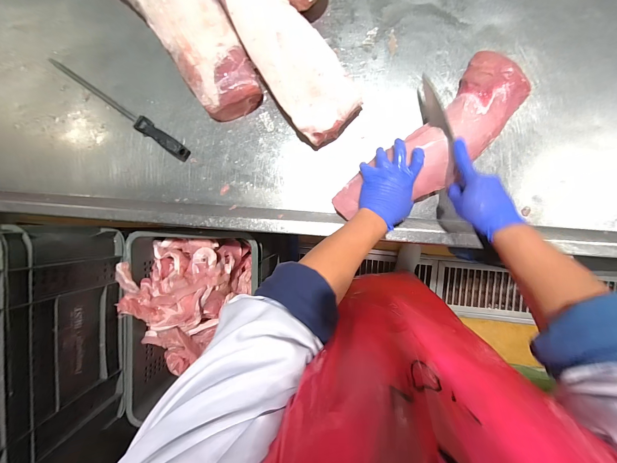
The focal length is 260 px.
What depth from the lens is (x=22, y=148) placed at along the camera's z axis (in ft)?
2.115

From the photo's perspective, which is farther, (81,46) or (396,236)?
(81,46)

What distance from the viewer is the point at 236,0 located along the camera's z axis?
499 millimetres

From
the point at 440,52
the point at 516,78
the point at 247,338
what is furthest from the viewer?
the point at 440,52

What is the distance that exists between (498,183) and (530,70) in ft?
0.964

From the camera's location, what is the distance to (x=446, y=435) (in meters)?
0.191

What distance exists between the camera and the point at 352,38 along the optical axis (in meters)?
0.545

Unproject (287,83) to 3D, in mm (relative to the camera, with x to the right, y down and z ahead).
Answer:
(-40, -284, 499)

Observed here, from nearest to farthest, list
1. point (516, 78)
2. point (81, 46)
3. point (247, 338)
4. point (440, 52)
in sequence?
point (247, 338), point (516, 78), point (440, 52), point (81, 46)

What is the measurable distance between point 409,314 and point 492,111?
40.4 cm

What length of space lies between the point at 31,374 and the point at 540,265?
0.839 metres

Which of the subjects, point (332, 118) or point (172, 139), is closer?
point (332, 118)

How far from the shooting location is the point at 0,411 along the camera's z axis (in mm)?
427

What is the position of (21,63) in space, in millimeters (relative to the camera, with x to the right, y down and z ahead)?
(-687, -403, 622)

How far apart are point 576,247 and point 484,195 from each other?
24.4 centimetres

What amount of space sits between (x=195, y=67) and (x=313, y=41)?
0.240 metres

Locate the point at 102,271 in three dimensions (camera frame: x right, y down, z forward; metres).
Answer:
(-0.513, 0.098, 0.647)

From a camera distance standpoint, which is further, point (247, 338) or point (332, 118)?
point (332, 118)

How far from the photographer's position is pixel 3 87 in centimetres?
66.2

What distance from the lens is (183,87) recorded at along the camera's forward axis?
586mm

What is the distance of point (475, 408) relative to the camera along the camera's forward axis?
216 millimetres

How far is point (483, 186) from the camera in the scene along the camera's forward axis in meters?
0.415

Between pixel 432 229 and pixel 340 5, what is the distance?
19.94 inches
